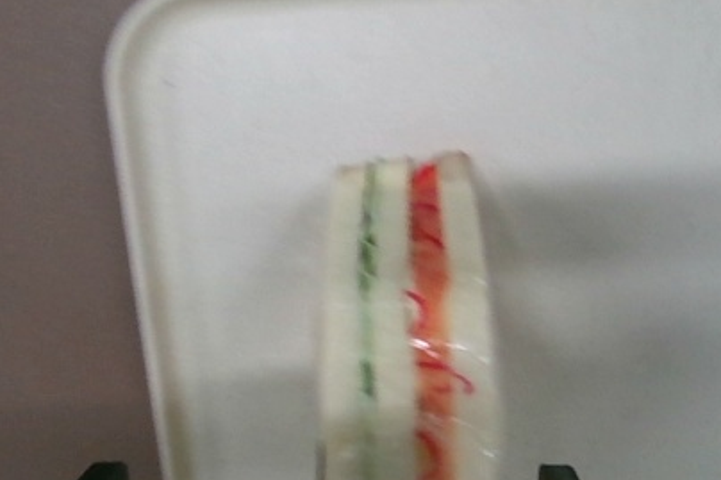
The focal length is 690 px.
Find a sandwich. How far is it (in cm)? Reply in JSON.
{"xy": [407, 404], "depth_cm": 17.5}
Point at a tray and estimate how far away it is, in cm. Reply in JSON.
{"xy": [707, 172], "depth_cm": 24.4}
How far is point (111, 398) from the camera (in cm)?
27.5
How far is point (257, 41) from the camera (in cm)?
24.2
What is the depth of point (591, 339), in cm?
25.9
